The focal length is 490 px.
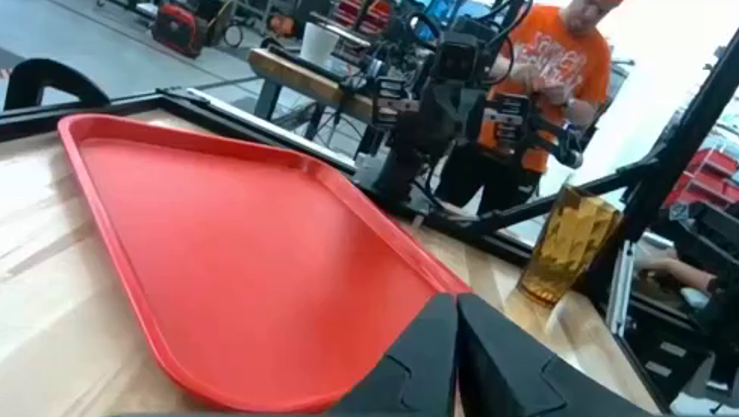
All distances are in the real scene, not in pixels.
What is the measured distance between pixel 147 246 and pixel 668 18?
5284mm

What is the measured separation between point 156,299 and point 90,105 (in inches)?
14.09

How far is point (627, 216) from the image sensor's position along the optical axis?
0.740 metres

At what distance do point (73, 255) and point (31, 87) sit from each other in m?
0.331

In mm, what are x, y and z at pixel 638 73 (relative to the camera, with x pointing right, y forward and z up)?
(2598, 4557, 1306)

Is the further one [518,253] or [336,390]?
[518,253]

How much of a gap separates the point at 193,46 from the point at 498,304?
5.227m

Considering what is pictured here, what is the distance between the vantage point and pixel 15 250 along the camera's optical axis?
0.367m

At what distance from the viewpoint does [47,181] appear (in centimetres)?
46.6

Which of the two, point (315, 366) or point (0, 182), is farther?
point (0, 182)

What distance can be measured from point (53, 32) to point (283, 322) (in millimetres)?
4585

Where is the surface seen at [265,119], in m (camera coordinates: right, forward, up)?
(-0.421, 2.091, 0.366)

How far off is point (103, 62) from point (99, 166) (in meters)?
3.880

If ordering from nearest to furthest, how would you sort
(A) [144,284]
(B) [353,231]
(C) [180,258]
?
(A) [144,284], (C) [180,258], (B) [353,231]

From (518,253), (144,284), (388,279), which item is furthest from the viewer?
(518,253)

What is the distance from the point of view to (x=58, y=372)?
0.949 ft

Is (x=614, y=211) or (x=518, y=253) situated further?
(x=518, y=253)

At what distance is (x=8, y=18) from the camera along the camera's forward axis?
154.53 inches

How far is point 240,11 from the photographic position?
5.392 metres

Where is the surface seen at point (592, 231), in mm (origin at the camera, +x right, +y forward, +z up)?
(308, 648, -31)

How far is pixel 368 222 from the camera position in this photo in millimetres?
670

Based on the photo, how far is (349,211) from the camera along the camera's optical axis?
692 millimetres

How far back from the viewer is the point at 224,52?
5.629 meters
